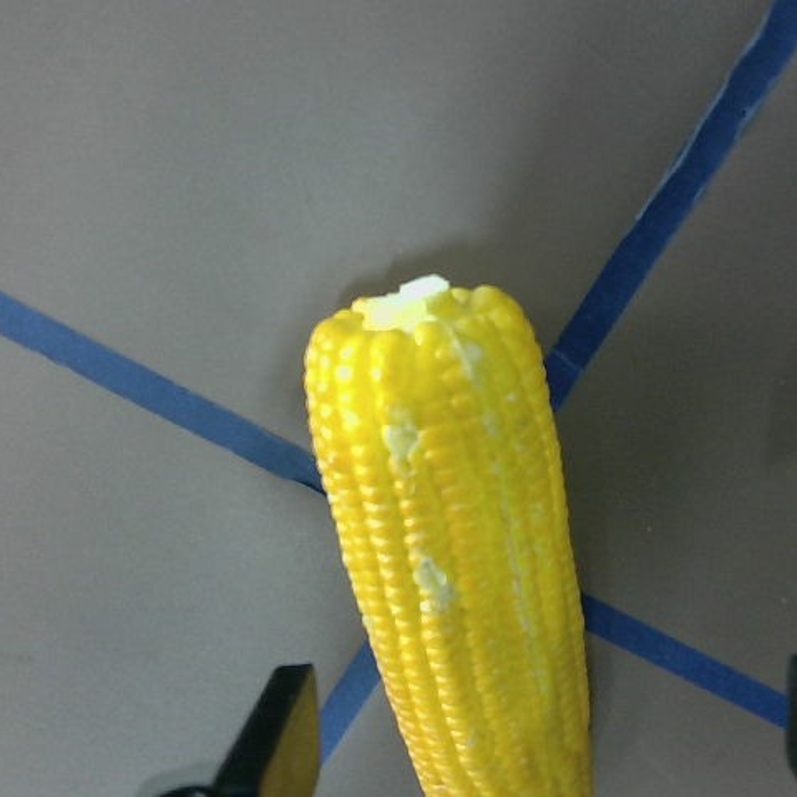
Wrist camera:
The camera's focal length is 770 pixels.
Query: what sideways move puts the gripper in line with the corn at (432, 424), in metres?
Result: 0.023 left
